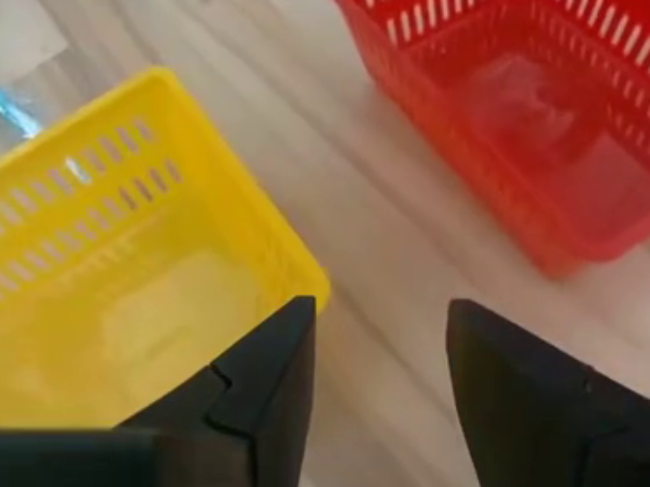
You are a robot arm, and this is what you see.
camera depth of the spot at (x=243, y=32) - 28 cm.
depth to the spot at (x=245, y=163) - 25 cm.
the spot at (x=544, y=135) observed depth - 22 cm.
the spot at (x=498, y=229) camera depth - 21 cm.
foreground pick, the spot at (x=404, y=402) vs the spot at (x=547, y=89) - The spot at (x=404, y=402).
